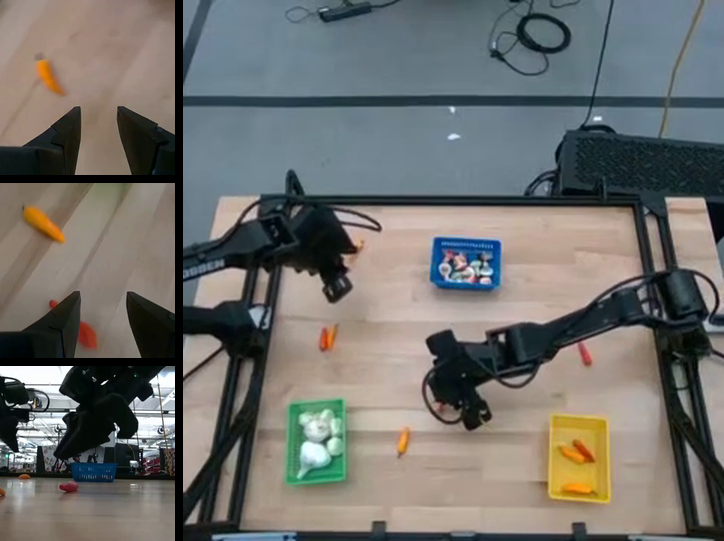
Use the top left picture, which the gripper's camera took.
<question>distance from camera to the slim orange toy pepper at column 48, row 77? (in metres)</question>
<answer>Close to 0.197 metres.</answer>
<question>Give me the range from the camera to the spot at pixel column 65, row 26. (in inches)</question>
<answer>8.3 inches, roughly.</answer>
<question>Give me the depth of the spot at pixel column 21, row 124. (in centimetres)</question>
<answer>Maybe 20.0 centimetres.</answer>
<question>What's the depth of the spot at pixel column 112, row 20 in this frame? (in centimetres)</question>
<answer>I'd estimate 20.6 centimetres.</answer>
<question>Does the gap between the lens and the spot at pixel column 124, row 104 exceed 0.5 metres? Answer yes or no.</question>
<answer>No.</answer>
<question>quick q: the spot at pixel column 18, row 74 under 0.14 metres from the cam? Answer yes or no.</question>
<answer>No.</answer>
